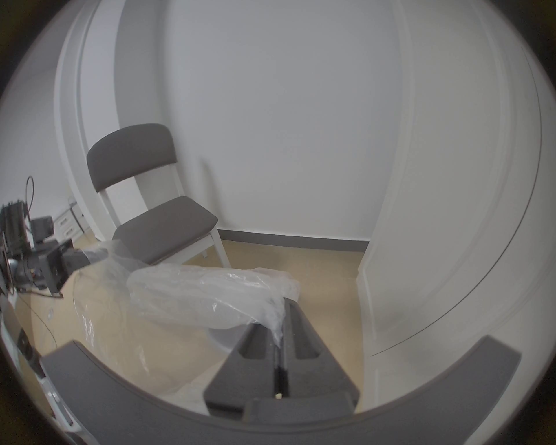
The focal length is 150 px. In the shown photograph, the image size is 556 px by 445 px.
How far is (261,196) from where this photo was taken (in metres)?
0.785

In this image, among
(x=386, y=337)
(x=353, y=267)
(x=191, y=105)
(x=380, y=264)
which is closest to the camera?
(x=386, y=337)

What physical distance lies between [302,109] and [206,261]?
955 millimetres

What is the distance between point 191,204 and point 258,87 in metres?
0.553

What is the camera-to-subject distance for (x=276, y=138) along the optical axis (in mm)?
604

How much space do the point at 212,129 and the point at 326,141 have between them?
1.752 ft

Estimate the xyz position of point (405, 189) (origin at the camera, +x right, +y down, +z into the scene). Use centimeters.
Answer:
(34.3, -9.0, 32.4)

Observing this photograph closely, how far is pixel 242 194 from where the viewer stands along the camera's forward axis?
79.7 centimetres

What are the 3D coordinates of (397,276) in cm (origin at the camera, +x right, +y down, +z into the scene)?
(32.6, 14.7, 32.7)

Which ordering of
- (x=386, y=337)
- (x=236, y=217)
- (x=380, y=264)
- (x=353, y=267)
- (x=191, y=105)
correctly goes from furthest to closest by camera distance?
(x=236, y=217), (x=353, y=267), (x=191, y=105), (x=380, y=264), (x=386, y=337)

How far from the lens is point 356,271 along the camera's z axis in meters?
0.748

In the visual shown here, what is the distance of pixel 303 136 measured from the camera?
0.576 metres

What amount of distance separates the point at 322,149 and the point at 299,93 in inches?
9.88

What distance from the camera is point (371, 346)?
1.169 feet

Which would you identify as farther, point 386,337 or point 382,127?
point 382,127

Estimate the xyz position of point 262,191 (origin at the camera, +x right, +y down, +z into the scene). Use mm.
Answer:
(-81, -160, 764)

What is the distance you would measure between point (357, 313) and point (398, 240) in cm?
41.2

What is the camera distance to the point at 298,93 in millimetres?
477

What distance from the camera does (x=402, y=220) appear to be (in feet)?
1.101

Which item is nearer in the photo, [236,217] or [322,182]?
[322,182]

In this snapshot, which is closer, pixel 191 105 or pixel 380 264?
pixel 380 264

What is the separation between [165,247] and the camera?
342 millimetres

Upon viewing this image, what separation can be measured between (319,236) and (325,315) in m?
0.432
